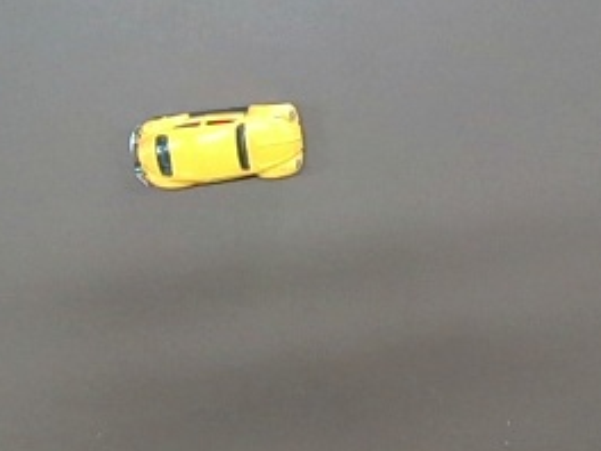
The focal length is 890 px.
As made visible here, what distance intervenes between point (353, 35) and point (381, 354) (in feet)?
0.719

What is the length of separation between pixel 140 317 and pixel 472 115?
0.863 ft

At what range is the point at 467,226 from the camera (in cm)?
59.9

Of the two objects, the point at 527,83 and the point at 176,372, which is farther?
the point at 176,372

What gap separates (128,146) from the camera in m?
0.583

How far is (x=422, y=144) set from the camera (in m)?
0.587

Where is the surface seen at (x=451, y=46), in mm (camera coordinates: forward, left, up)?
(573, -99, 116)

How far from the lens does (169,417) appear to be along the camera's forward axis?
2.047 feet

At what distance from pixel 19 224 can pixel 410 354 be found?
281 millimetres

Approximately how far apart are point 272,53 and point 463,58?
12.5cm

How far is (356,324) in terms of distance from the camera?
24.11 inches

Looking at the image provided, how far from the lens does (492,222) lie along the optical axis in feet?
1.964

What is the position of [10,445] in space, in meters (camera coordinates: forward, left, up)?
(0.625, 0.205, -0.155)

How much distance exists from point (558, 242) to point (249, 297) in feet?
0.707

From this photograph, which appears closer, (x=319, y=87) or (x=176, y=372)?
(x=319, y=87)

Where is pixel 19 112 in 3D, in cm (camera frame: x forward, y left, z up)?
(57.6, 18.3, 7.3)

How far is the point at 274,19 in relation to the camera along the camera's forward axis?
567 millimetres

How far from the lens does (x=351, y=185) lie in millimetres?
591

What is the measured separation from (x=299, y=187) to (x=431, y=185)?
0.291 feet

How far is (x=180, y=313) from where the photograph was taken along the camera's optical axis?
608mm
